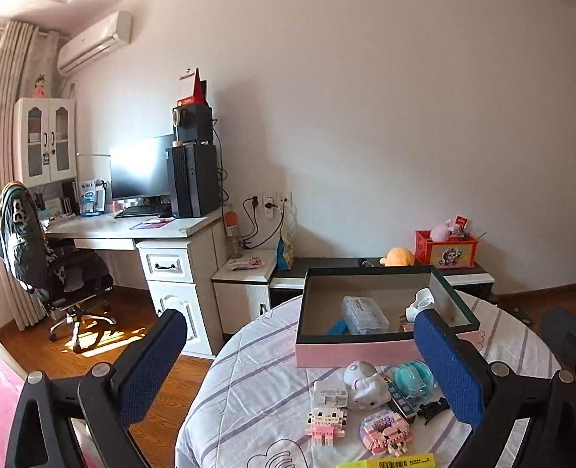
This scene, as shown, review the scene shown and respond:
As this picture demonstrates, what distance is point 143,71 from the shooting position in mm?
1490

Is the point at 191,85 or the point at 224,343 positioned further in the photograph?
the point at 224,343

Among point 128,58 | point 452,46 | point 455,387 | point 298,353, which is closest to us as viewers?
point 455,387

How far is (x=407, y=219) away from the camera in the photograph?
148.1cm

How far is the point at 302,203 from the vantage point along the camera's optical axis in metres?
1.554

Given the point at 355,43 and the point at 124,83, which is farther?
the point at 124,83

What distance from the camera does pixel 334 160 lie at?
1.467 meters

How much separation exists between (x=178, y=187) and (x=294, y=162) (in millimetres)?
646

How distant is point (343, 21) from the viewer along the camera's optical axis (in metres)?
1.241

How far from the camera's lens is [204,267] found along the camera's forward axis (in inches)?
50.12

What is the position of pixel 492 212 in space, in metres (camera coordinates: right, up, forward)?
(1.284, 0.131, 1.374)

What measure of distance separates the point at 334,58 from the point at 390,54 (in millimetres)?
335

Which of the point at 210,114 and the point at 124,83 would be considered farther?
the point at 124,83

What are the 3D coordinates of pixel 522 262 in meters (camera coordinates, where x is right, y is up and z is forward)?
(1.648, -0.206, 1.403)

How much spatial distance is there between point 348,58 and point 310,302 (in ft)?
4.628

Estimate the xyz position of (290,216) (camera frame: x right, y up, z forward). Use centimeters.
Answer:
(1.4, 9.9, 158.2)

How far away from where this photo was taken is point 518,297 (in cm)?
145.7

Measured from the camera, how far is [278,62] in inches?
53.94

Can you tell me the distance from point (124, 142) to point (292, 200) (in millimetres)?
1289

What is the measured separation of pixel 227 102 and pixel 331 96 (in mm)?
607

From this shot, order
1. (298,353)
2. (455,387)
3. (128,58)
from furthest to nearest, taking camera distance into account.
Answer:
(128,58)
(298,353)
(455,387)

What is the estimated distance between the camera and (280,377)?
345 mm

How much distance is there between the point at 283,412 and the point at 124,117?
6.738 feet
